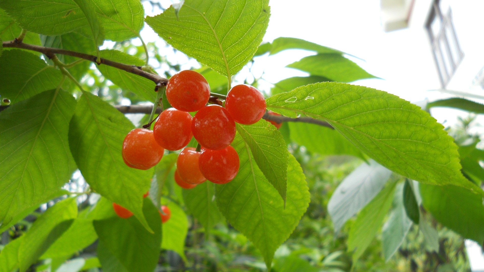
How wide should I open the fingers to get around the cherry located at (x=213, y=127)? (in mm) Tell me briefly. To fit around the cherry located at (x=213, y=127), the fingers should spread 18 millimetres.
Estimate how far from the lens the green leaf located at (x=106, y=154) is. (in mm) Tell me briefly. The green leaf located at (x=106, y=154) has a depth from the camera of 207 millimetres.
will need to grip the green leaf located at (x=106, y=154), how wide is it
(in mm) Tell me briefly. The width across the green leaf located at (x=106, y=154) works out to 36 millimetres.
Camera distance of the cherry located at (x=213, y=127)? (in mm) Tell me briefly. Relative to the camera, the cherry located at (x=213, y=127) sits at a depth of 151 millimetres.
